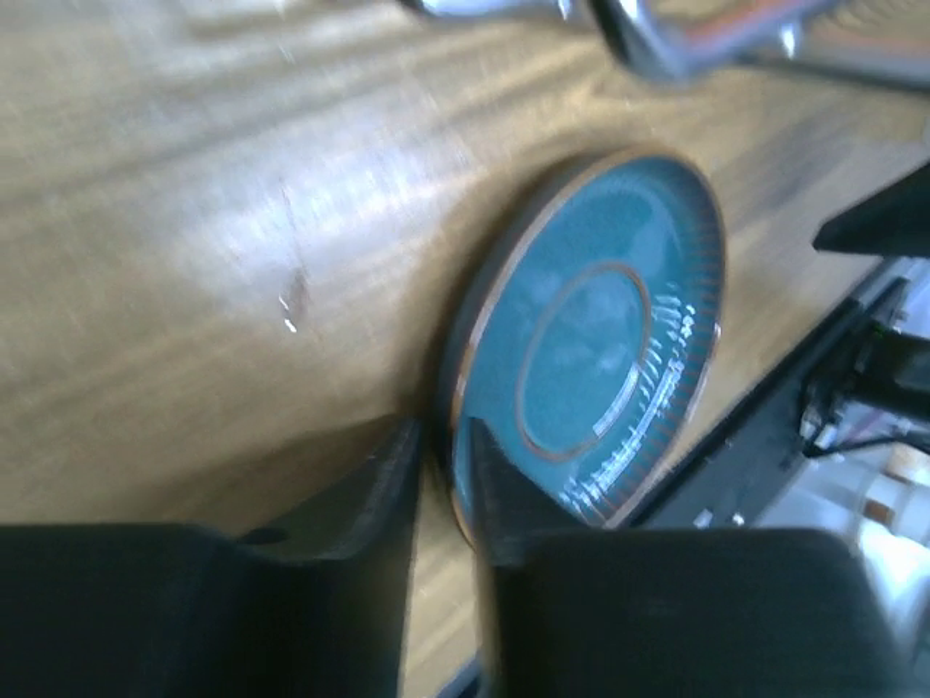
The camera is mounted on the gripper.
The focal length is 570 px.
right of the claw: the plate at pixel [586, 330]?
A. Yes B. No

A. Yes

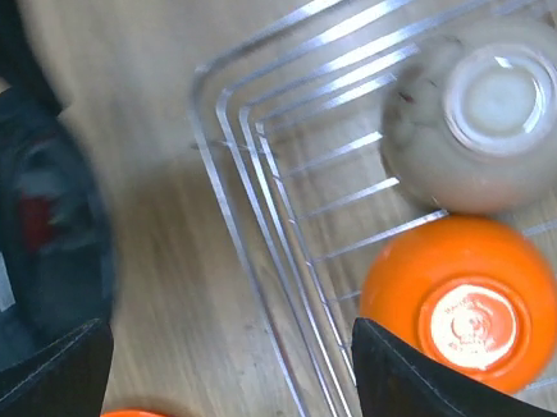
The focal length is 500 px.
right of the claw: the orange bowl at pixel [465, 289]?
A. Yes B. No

A. Yes

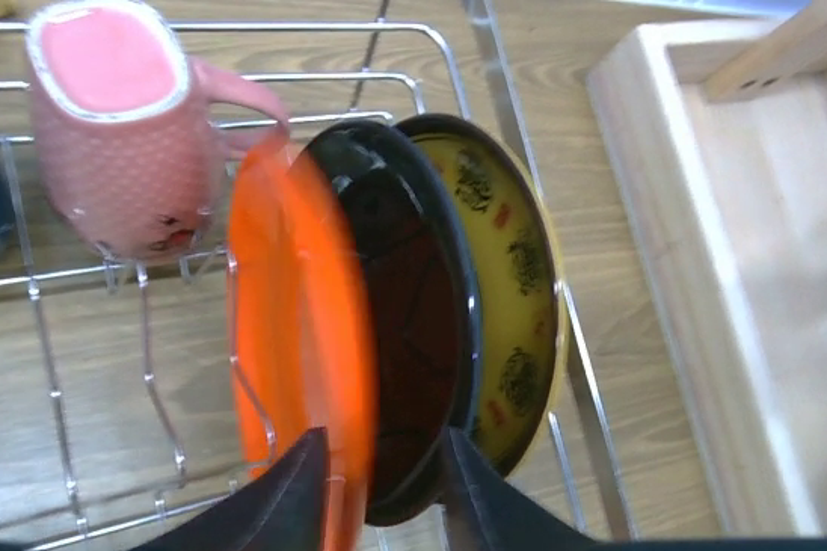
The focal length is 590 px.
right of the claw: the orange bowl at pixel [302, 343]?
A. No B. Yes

A. No

